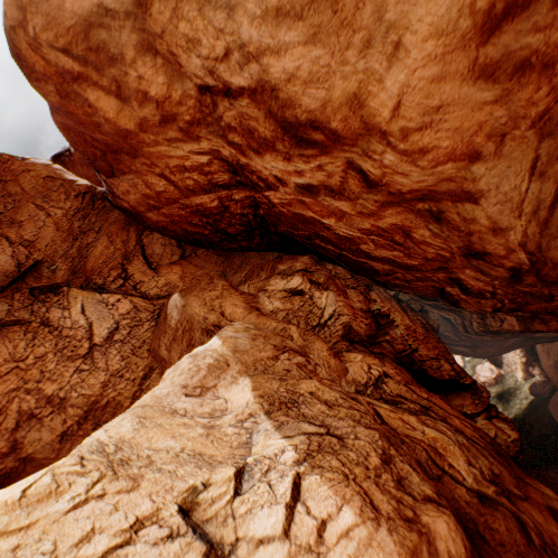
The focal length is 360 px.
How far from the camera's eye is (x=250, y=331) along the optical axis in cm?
1146

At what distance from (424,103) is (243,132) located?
16.5 ft

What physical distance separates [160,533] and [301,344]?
6850 millimetres

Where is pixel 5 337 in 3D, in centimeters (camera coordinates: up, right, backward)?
(-225, -1026, -1351)

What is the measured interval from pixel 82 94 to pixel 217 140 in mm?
4089

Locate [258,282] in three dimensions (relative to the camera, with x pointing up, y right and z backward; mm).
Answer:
(-218, -851, -14999)

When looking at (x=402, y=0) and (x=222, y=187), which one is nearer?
(x=402, y=0)

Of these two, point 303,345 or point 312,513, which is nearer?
point 312,513

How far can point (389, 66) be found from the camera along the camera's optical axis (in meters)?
8.03

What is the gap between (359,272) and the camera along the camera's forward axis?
15690 mm

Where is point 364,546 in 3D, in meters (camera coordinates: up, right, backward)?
(-3.70, 1.18, -4.66)

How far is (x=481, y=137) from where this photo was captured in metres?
8.59

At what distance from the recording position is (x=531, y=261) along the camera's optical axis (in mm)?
9973

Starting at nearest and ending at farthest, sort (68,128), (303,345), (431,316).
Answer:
(303,345) → (68,128) → (431,316)

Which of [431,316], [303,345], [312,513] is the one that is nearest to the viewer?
[312,513]

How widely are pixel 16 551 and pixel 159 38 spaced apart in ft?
35.5

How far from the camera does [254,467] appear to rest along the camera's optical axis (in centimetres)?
605

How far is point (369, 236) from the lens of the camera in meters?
12.4

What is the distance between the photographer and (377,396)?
10.0 m

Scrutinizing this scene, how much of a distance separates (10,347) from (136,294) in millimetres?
4963

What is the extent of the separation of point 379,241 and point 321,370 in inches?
195

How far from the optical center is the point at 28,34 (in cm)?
978

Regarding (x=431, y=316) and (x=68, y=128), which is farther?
(x=431, y=316)
